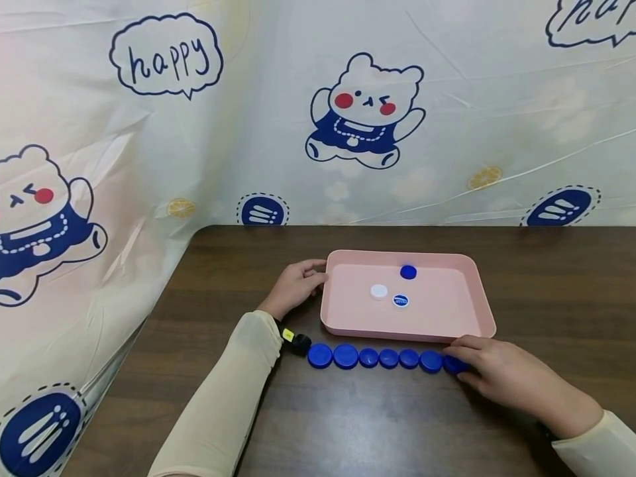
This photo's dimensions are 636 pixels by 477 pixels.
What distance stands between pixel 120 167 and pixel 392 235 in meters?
0.548

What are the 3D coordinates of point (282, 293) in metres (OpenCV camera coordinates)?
(-0.058, 0.100, 0.514)

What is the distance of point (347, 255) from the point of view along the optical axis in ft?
2.104

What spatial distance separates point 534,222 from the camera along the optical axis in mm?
692

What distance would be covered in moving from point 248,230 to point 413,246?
0.391 meters

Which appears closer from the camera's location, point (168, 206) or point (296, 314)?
point (296, 314)

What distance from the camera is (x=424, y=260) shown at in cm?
62.4

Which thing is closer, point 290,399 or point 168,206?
point 290,399

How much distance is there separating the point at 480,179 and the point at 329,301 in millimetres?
387

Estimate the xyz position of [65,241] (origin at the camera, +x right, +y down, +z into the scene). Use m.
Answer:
(-0.381, 0.005, 0.465)

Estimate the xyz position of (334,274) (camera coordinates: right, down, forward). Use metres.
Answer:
(0.033, 0.079, 0.611)

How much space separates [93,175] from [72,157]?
0.038 metres

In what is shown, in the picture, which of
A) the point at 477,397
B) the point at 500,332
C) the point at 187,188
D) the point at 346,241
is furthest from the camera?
the point at 346,241

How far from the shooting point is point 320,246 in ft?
2.259

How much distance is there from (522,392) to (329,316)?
0.283 meters

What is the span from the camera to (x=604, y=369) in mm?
453

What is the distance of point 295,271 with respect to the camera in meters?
0.543

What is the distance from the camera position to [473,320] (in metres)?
0.530

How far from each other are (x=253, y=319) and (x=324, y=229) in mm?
340

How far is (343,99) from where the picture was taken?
507mm

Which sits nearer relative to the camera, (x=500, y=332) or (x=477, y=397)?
(x=477, y=397)

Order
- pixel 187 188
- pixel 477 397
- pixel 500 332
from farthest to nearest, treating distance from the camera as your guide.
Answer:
1. pixel 187 188
2. pixel 500 332
3. pixel 477 397

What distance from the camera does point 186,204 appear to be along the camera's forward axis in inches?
25.28
